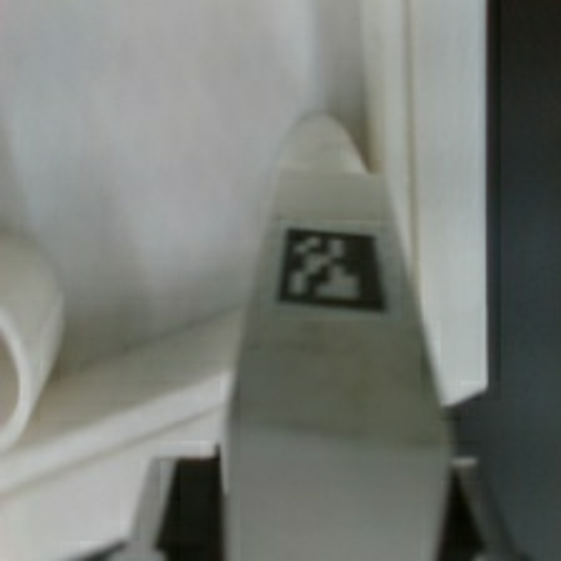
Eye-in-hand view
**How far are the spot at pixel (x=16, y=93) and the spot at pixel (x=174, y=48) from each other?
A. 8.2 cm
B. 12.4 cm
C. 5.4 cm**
C

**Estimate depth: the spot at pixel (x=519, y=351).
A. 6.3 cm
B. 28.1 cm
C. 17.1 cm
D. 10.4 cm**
C

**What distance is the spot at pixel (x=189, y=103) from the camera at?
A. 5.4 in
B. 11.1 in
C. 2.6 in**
A

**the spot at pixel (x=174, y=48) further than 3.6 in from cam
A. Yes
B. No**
A

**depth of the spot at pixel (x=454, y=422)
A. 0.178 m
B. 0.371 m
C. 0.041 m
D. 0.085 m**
A

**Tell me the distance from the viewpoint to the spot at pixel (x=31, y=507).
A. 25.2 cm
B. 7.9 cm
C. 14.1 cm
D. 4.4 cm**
C

